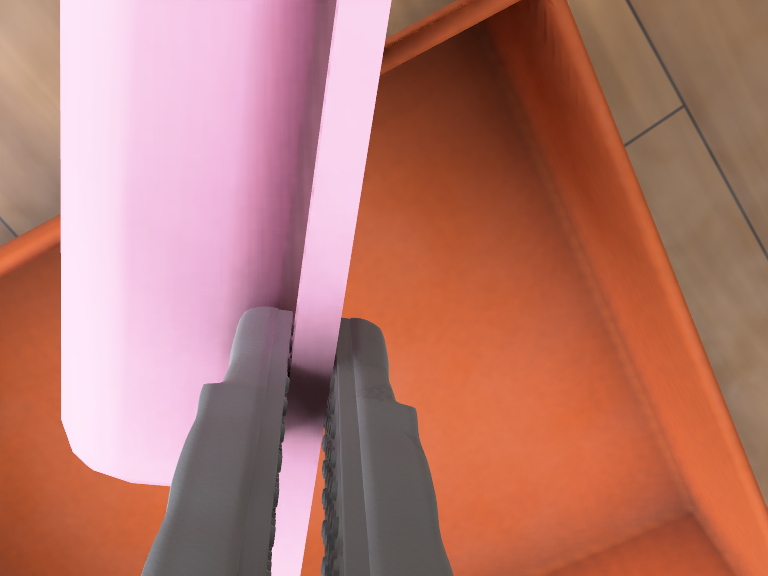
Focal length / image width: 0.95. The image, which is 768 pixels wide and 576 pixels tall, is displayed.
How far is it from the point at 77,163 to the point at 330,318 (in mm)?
64

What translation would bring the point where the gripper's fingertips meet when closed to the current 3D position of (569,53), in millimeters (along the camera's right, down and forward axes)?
(66, -75, 27)

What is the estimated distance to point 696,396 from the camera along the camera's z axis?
24.2 centimetres

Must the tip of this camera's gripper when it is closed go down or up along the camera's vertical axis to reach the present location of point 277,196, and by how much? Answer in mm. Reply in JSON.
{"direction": "up", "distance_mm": 33}

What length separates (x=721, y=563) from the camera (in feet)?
1.117

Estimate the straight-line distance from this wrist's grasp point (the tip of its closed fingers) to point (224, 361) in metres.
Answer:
0.020

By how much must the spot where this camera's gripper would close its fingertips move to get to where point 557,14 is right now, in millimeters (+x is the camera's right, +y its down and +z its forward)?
(62, -84, 23)

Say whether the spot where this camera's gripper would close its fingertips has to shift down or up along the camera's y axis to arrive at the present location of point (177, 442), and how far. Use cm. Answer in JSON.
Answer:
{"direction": "down", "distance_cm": 2.3}

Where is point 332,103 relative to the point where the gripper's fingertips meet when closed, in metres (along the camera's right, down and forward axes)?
(0.008, -0.044, -0.045)

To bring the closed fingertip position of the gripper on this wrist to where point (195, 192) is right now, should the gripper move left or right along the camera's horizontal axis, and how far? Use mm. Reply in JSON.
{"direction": "left", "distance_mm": 22}

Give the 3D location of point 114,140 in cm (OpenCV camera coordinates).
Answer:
(-5.4, -2.9, 14.7)

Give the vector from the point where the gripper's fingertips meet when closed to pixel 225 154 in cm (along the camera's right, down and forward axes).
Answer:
(-1.5, -4.0, -1.8)

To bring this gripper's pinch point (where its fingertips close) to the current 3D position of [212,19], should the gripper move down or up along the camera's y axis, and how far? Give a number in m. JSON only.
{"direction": "up", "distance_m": 0.064}

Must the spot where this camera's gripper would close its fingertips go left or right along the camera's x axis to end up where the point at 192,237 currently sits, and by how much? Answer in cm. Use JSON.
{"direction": "left", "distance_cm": 2.3}

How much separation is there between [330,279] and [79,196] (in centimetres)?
6.0

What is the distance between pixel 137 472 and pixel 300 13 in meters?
0.114

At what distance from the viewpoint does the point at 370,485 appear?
10.6 centimetres

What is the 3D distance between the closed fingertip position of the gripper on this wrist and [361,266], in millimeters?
164

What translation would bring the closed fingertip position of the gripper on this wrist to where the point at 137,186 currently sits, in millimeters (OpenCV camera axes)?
(-33, -34, -17)

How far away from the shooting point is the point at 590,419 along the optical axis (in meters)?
0.359
